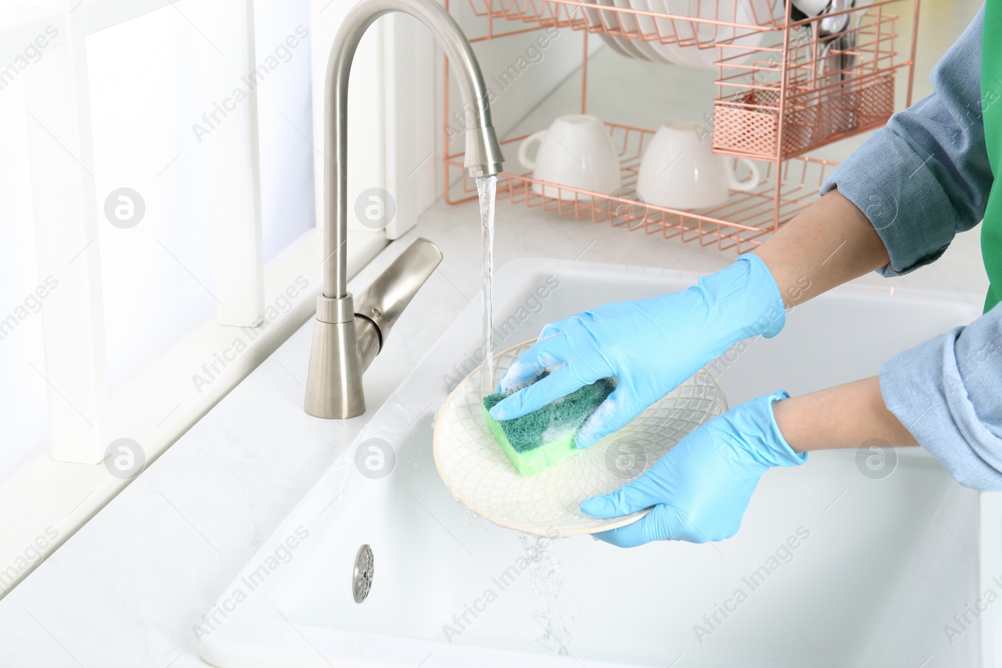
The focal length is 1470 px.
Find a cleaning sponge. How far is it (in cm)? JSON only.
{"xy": [545, 427], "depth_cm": 95.8}
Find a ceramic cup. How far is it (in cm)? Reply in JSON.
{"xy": [689, 169], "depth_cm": 134.5}
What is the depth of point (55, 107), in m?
0.901
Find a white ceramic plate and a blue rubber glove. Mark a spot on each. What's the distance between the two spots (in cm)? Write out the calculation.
White ceramic plate: at (563, 479), depth ≈ 98.1 cm
Blue rubber glove: at (644, 345), depth ≈ 98.7 cm
Offset in the image plane ≈ 10.4 cm
Depth offset = 98.7 − 98.1 = 0.6 cm
Straight-line distance = √(offset in the image plane² + depth offset²) = √(10.4² + 0.6²) = 10.4 cm
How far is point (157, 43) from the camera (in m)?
1.189
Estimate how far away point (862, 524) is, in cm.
106.0
